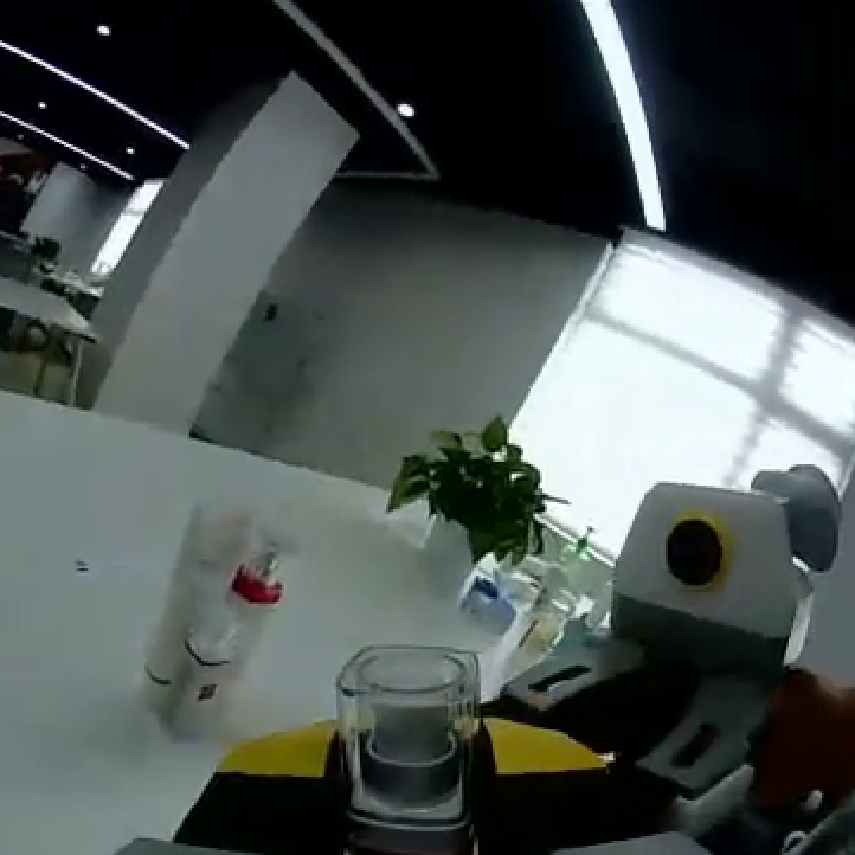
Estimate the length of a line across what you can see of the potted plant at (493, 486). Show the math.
Real size ≈ 26.6 cm
Opposite edges: (434, 528), (528, 463)
Apparent size = √((528 - 434)² + (528 - 463)²) = 114 px
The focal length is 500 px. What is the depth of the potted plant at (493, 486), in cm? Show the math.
Distance = focal length · real size / apparent size = 500 · 26.6 / 114 = 116.7 cm
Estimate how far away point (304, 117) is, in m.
2.203
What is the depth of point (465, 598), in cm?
102.3
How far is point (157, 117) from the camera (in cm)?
324.7
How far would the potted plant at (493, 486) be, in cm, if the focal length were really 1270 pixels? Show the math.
Distance = focal length · real size / apparent size = 1270 · 26.6 / 114 = 296.3 cm
